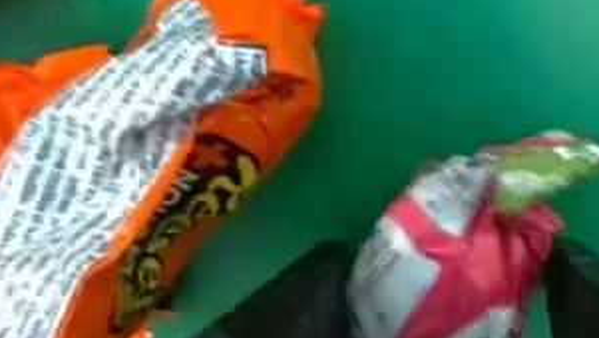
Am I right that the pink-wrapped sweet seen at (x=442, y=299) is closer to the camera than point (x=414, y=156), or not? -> yes
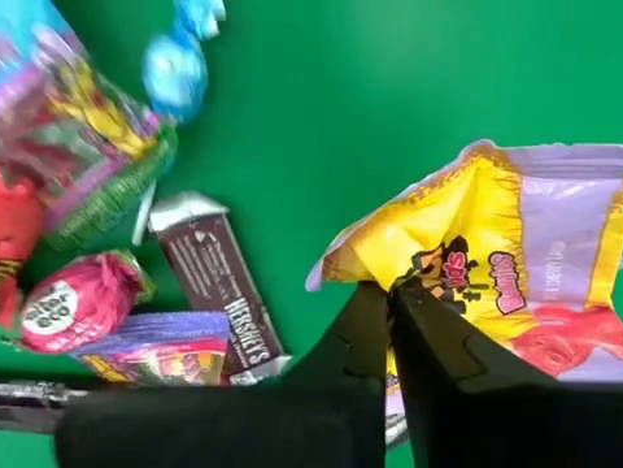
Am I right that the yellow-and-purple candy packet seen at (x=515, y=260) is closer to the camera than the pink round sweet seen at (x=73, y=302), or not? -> yes
